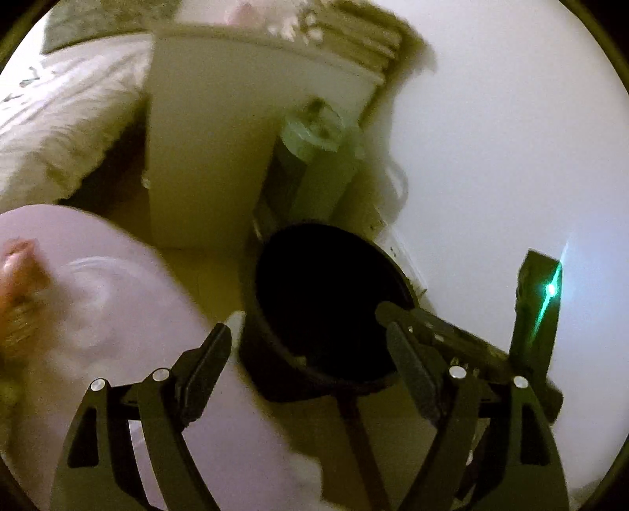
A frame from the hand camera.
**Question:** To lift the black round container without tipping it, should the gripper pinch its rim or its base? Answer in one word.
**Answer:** Rim

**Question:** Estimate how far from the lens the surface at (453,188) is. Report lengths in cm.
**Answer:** 41.2 cm

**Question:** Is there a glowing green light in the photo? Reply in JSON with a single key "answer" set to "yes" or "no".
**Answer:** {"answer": "yes"}

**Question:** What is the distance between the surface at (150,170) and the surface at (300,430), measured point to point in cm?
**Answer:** 81.0 cm

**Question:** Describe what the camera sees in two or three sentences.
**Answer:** The view looks down at a black, open-topped bin on the floor beside a pale wall, with the dark jaws of a gripper reaching in from the bottom. A rounded, light-coloured surface is at the lower left, and a pale cabinet-like piece with a stack of things on top stands behind the bin. Part of a bed with light bedding shows at the upper left.

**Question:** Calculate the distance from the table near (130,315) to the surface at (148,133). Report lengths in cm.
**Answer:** 55.3 cm

